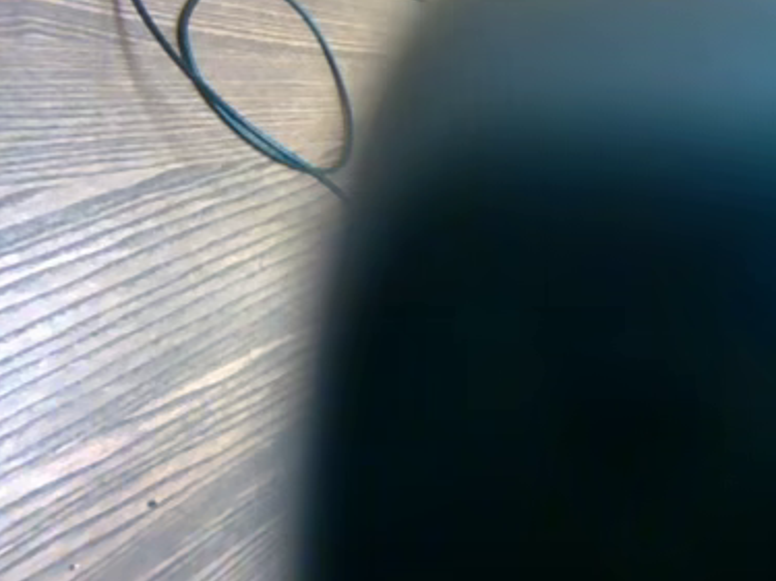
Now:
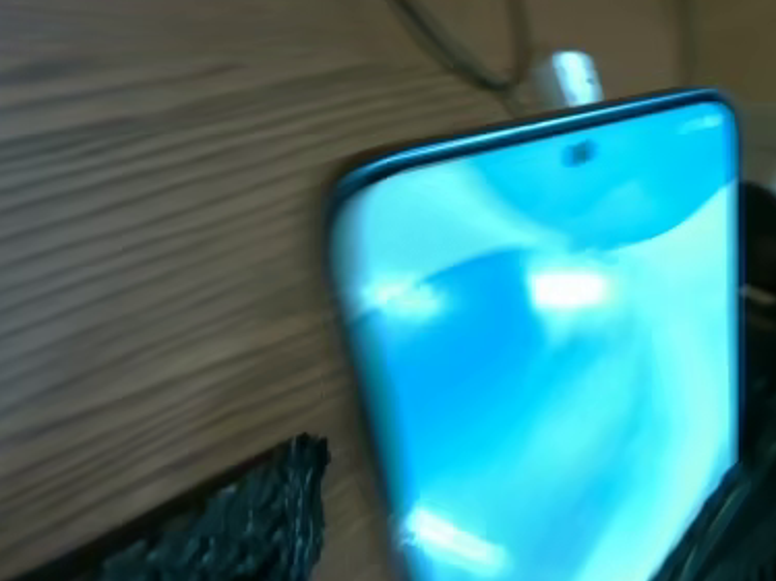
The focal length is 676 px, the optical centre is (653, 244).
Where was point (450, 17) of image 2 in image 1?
[269, 109]
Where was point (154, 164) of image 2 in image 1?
out of view
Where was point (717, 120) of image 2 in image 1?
moved
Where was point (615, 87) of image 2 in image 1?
hidden
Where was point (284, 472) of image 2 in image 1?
on the gripper
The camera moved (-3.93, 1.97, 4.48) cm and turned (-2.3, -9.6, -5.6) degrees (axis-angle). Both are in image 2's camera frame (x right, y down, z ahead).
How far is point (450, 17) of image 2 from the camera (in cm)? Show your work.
In image 1: (269, 109)
Lens distortion: small
With the camera's turn undone = (269, 109) rotated by (2.3, 9.6, 5.6) degrees = (419, 62)
Shift in y = 62 − 17 = 45 px
Pixels from centre = 62 − 244 = -182 px
Depth = (focal length × move down − pixels from centre × move ahead) / shift = (676 × 1.97 − (-182) × 4.48) / 45 = (1331.72 − (-815.36)) / 45 = 2147.08 / 45 = 47.7 cm
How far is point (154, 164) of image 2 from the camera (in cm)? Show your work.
In image 1: out of view, so can't triangulate
Depth ≈ 27.5 cm
